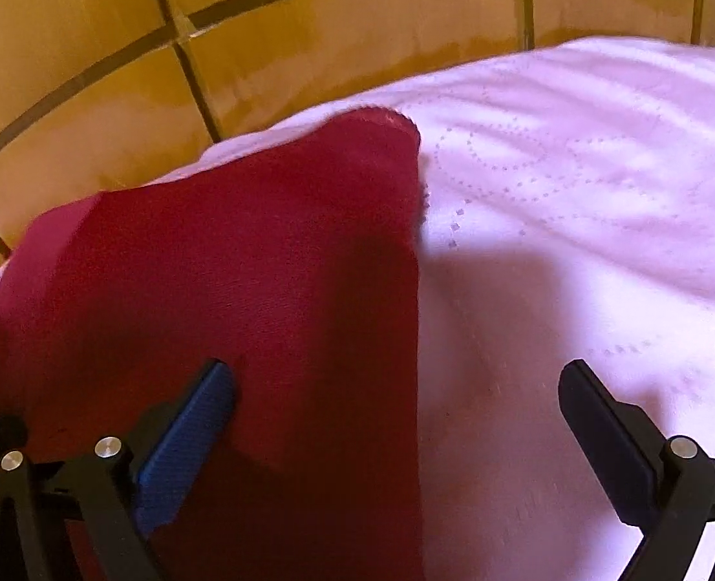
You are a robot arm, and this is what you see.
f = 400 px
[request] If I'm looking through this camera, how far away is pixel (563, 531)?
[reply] 4.1 inches
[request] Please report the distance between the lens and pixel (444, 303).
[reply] 7.1 inches
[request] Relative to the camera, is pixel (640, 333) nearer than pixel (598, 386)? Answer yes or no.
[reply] no
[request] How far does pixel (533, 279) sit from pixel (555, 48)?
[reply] 15.0 inches
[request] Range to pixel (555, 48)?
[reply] 14.7 inches
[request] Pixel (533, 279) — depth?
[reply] 6.8 inches
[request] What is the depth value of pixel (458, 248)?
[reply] 7.7 inches
